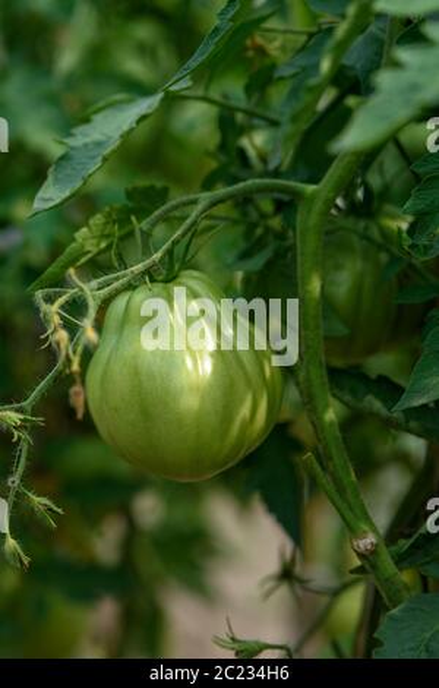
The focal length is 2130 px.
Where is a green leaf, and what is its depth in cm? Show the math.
Position in the image: (104, 232)
Edges: (29, 289), (166, 186)
Span in pixels = √((166 − 29)² + (289 − 186)²) = 171 px
Physical span ≈ 6.8 cm
Distance = focal length × physical span ÷ span in pixels = 2130 × 6.8 ÷ 171 = 84.7 cm
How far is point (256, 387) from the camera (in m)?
0.795
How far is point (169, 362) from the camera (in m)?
0.774
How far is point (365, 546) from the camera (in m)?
0.783
